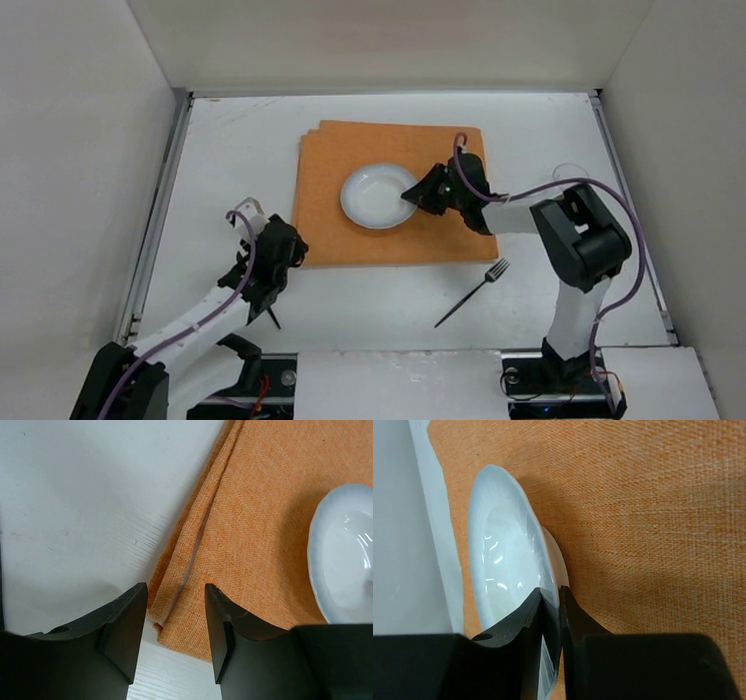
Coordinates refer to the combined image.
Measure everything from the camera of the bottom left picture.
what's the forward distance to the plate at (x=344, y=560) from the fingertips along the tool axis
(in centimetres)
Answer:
That'd be 9.1 centimetres.
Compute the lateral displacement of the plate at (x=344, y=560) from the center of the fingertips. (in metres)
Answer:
Something like 0.194 metres to the right.
